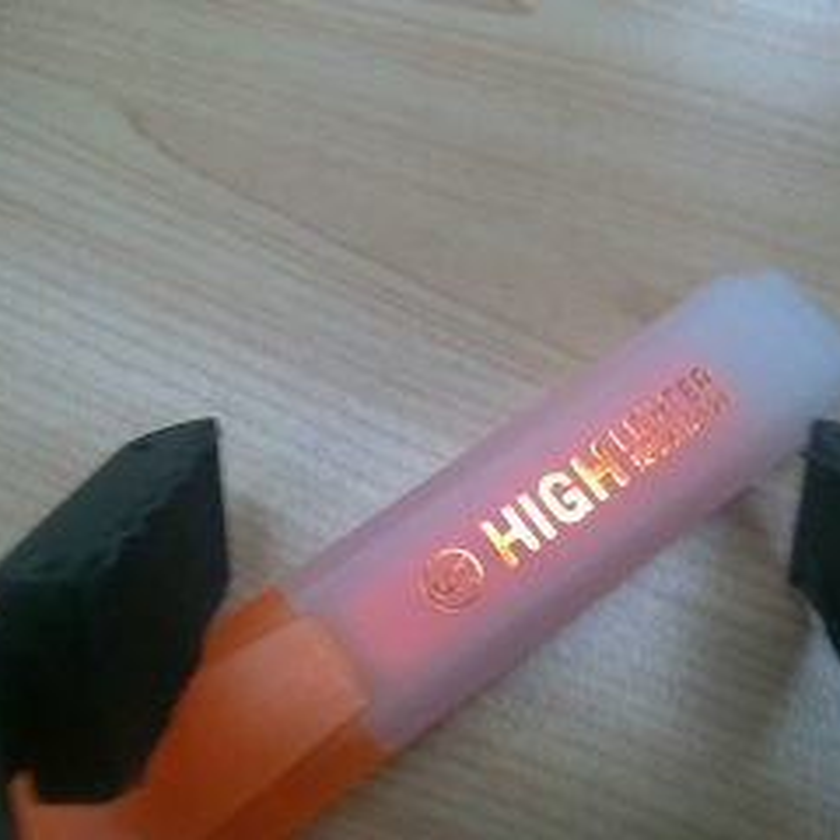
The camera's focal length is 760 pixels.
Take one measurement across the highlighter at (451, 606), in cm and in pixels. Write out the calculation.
Physical size ≈ 2.3 cm
Edges: (383, 516), (499, 670)
Size in the image = sqrt((499 - 383)^2 + (670 - 516)^2) = 193 px
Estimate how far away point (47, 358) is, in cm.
11.5
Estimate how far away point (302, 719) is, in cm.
7.7
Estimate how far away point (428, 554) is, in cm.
9.0
